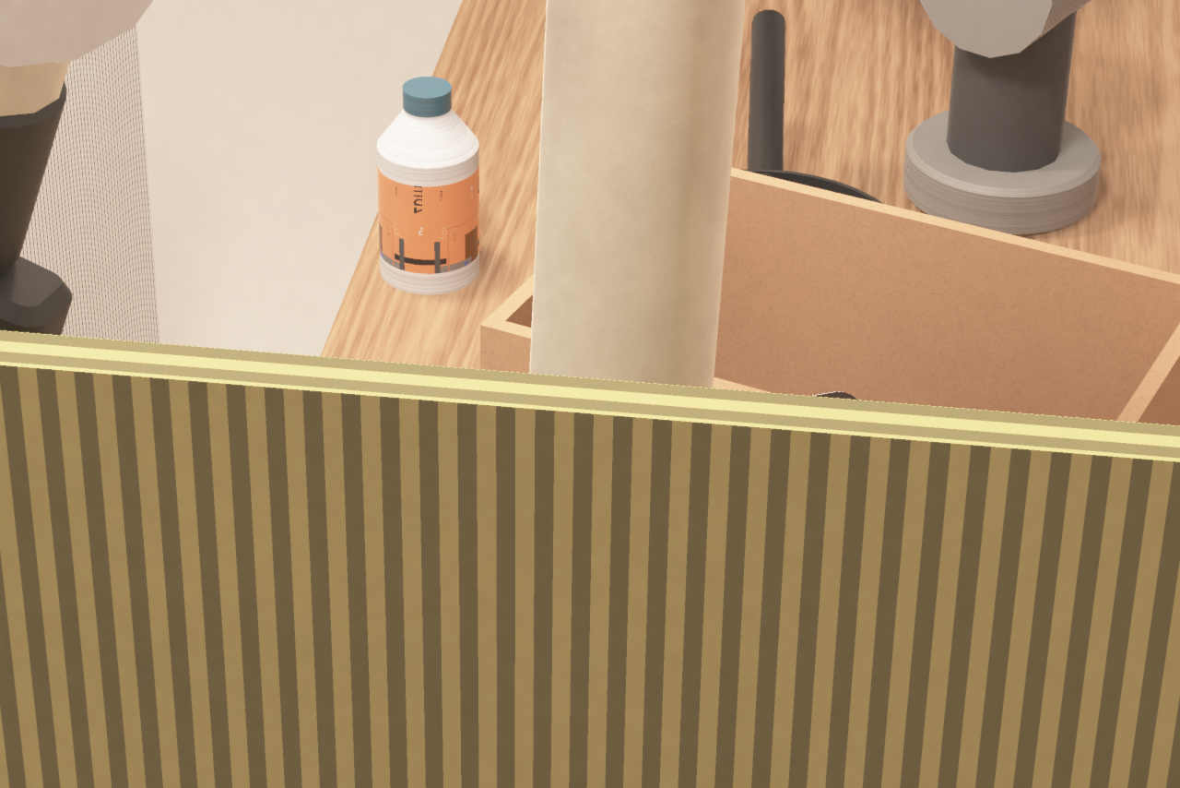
| distance from camera to the bottle located at x=428, y=194 (feet) | 6.0 |
| depth offset point x=369, y=129 relative to point x=986, y=159 (feet) | 5.9 |
| distance camera to point x=766, y=284 (feet) | 5.1 |
| depth at point x=1069, y=703 (feet) | 3.0 |
| farther target (point x=664, y=32, point x=449, y=246) | point x=449, y=246 |
